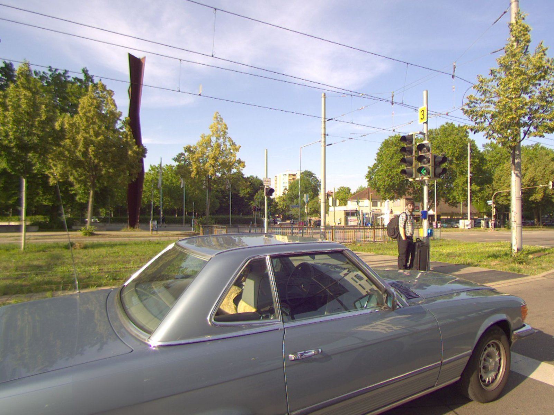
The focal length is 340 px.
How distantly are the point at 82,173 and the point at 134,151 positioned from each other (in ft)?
21.4

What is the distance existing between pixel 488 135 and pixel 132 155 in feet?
78.0

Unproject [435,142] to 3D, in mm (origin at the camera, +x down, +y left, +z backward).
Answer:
(-9672, -24517, -52363)

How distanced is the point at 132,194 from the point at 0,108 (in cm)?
2487

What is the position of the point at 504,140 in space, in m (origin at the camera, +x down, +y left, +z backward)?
(-1.80, -6.41, -9.49)

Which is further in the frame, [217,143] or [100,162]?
[217,143]

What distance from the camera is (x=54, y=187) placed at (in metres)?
35.6

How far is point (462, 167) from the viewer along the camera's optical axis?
5148 cm

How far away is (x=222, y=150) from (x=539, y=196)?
5815 cm

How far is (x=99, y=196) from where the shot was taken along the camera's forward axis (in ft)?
129

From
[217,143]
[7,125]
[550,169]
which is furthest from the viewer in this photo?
[550,169]

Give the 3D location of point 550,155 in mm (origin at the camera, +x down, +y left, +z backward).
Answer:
(-9791, -53886, -65946)

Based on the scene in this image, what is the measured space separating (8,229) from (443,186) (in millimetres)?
54758

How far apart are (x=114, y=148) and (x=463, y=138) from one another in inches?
1864

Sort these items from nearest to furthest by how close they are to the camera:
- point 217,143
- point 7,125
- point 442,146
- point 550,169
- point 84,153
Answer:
point 7,125
point 84,153
point 217,143
point 442,146
point 550,169

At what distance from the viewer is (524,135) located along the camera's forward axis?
9643mm

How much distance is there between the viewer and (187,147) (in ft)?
99.7

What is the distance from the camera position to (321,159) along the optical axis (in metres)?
21.7

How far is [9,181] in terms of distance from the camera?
31731mm

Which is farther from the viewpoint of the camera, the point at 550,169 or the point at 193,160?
the point at 550,169

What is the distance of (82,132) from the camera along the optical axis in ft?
78.2

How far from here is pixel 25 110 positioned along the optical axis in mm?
12023

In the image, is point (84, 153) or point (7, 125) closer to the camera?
point (7, 125)
